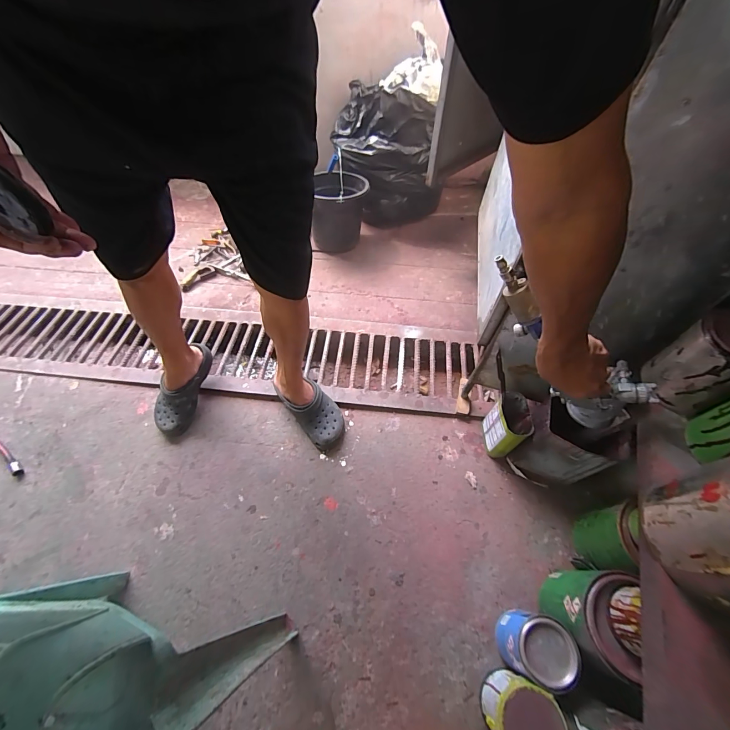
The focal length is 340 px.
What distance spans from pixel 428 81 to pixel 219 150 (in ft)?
3.78

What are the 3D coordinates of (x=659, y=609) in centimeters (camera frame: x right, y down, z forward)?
(36.1, 30.0, 41.6)

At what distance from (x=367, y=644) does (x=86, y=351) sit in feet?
4.10

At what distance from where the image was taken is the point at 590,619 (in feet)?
1.96

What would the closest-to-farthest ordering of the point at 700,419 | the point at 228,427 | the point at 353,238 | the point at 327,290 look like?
the point at 700,419, the point at 228,427, the point at 327,290, the point at 353,238

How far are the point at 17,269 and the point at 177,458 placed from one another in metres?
1.22

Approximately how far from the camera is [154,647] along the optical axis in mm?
419

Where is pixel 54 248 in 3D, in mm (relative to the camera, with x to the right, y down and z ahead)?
(-300, -113, 328)

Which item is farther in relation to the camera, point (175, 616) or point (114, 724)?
point (175, 616)

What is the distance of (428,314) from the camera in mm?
1247

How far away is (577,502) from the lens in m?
0.87

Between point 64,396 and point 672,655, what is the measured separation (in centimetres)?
148.1

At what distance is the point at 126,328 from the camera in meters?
1.22

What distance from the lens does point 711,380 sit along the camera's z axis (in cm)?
47.3

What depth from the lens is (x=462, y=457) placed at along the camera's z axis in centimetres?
93.5

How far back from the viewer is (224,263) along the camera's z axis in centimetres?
138.4

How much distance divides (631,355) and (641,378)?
0.278ft

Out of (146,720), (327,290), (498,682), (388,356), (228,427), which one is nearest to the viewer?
(146,720)

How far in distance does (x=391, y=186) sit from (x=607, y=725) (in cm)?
164.0

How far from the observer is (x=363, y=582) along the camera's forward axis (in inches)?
31.41

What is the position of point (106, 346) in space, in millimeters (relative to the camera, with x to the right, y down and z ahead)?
(-906, -65, 1188)

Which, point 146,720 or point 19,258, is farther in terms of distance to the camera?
point 19,258
